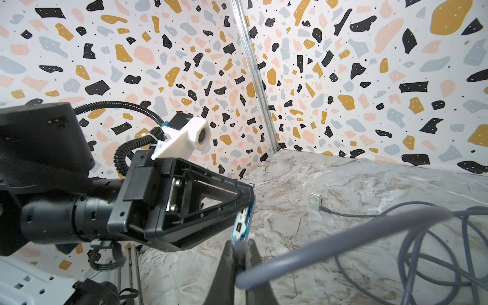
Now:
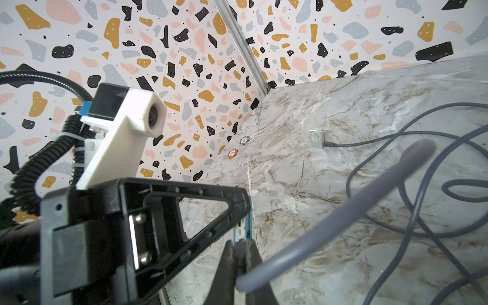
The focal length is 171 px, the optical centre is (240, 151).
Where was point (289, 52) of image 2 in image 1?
[301, 125]
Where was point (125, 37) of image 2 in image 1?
[179, 81]
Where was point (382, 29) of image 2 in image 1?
[376, 130]
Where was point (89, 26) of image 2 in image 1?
[157, 68]
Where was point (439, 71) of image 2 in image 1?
[418, 174]
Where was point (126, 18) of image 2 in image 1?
[184, 69]
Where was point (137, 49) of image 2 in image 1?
[185, 91]
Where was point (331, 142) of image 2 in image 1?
[326, 208]
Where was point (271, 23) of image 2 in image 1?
[291, 100]
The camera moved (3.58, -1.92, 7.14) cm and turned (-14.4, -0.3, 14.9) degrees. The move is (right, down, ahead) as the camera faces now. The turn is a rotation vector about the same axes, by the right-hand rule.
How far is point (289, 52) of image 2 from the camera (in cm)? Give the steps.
In image 1: (301, 125)
Lens distortion: small, but non-square pixels can throw off triangulation
Estimated depth ≈ 61.8 cm
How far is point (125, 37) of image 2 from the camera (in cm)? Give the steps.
In image 1: (179, 81)
Lens distortion: small, but non-square pixels can throw off triangulation
Estimated depth ≈ 50.3 cm
